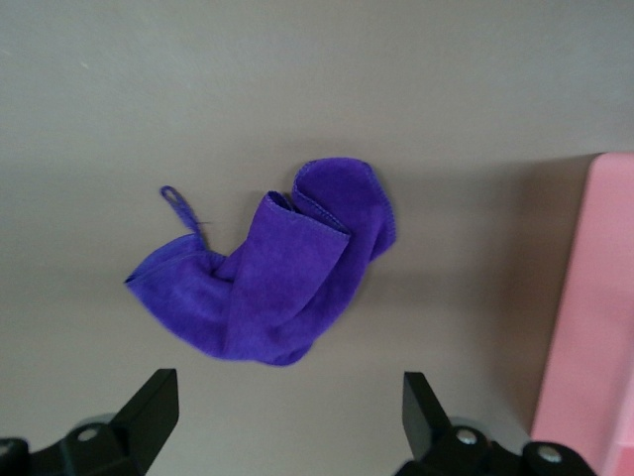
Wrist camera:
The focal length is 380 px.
Q1. How far does the cloth near (259, 302) sit to either side of the jaws, in m?
A1. 0.036 metres left

Q2. Would the cloth near (259, 302) remain out ahead of the end effector after it moves 0.099 metres forward?
A2. Yep

